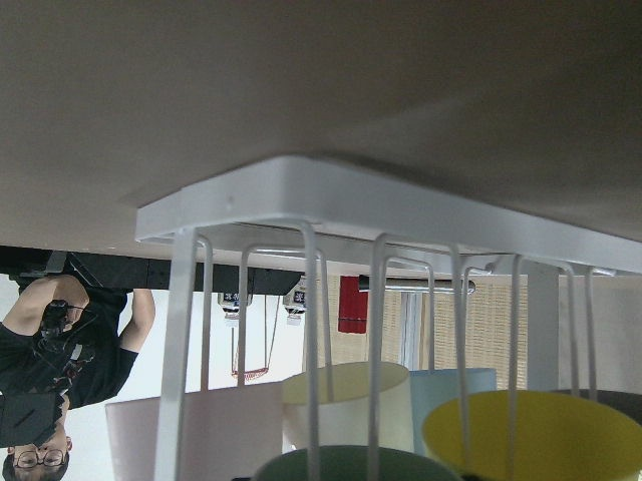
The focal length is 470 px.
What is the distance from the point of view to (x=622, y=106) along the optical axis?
71 mm

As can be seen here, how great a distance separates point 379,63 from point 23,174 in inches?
5.43

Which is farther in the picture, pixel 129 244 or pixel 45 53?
pixel 129 244

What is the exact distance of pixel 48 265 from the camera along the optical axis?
654 millimetres

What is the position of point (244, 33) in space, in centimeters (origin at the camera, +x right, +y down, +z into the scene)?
(-1.0, -2.6, 5.7)

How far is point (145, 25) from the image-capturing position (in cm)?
5.7

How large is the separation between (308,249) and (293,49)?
0.082 meters

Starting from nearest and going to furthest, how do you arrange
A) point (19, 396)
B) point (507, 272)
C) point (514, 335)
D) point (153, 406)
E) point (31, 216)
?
1. point (153, 406)
2. point (514, 335)
3. point (31, 216)
4. point (507, 272)
5. point (19, 396)

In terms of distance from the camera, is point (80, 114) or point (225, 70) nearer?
point (225, 70)

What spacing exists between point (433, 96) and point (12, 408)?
131.3cm

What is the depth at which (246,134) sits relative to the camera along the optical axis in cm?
9.6

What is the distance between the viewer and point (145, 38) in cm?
6.0

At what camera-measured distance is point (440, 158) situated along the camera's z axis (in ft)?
0.344

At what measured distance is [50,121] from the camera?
0.096 meters

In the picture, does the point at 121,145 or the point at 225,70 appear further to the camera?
the point at 121,145

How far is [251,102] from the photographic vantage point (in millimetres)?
79

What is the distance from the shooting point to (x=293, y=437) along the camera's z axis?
218mm

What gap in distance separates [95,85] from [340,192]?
56 millimetres

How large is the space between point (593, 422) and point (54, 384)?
1.327m

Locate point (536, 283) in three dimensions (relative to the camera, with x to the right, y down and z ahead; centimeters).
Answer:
(13.1, 2.4, 28.4)

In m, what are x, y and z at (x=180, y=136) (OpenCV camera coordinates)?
(-0.031, -0.023, 0.101)

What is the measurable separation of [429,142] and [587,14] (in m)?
0.046

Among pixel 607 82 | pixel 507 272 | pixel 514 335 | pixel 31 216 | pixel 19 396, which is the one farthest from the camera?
pixel 19 396
